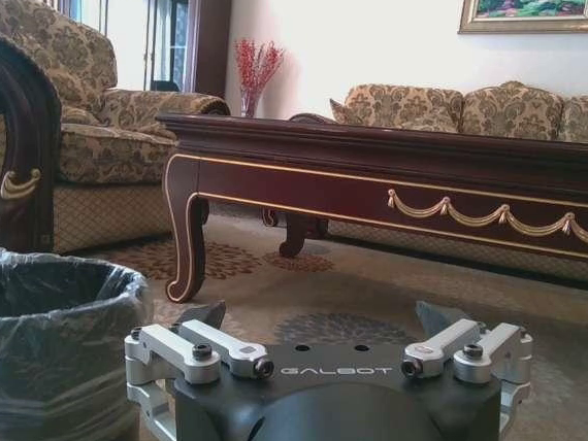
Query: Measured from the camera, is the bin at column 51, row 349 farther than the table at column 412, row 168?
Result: no
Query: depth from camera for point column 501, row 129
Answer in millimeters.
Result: 2289 millimetres
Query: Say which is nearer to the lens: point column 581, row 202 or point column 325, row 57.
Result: point column 581, row 202
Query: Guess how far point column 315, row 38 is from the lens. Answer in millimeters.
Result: 3053 millimetres
